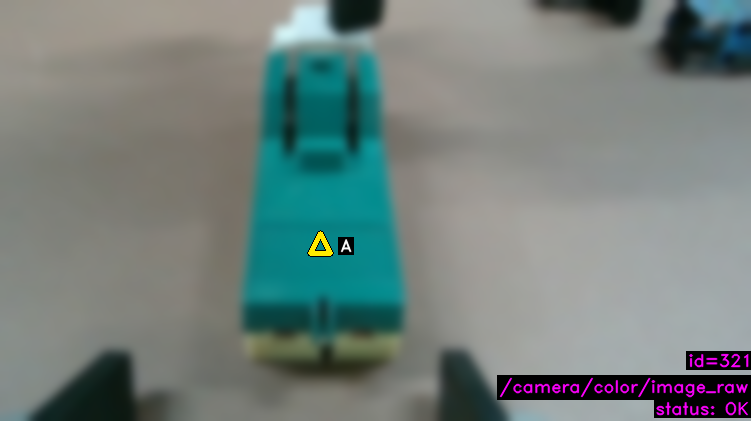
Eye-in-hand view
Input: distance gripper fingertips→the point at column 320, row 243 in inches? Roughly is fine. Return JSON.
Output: {"result_in": 2}
